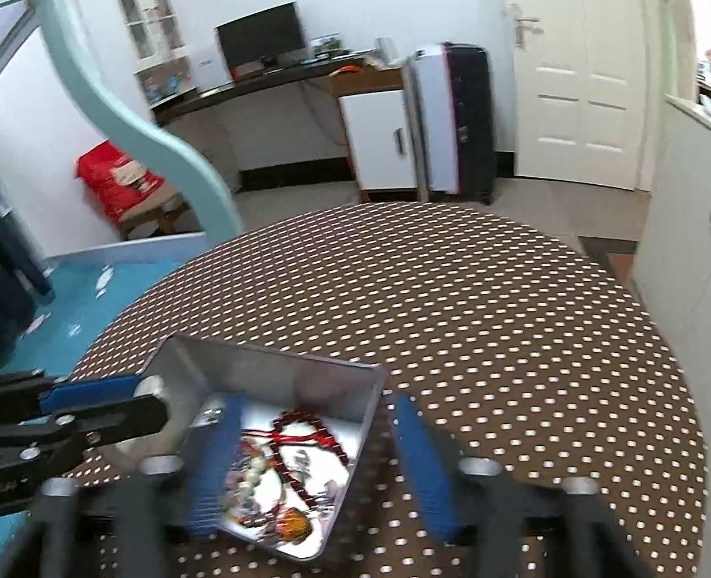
the surface at column 558, row 138 depth from viewpoint (centimeters): 165
the surface at column 153, row 194 depth estimate (centimeters): 156
estimated depth of the surface at column 62, row 335 (centimeters): 81
